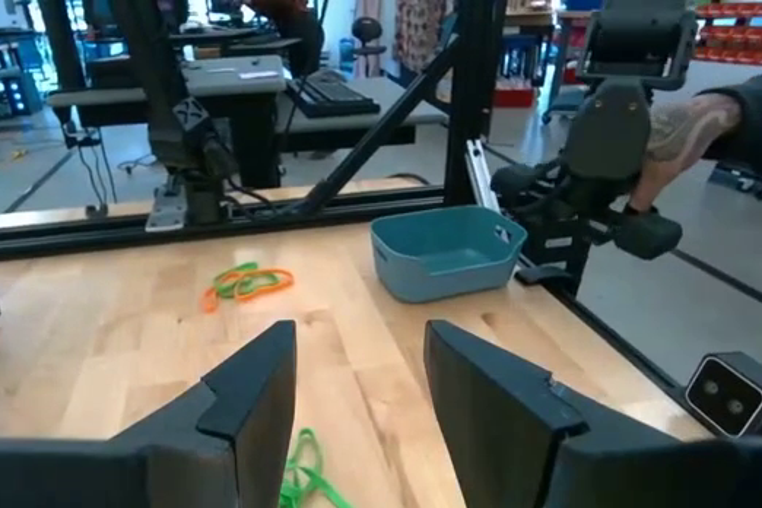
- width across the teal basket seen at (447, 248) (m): 0.159
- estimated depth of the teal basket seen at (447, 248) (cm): 57.1
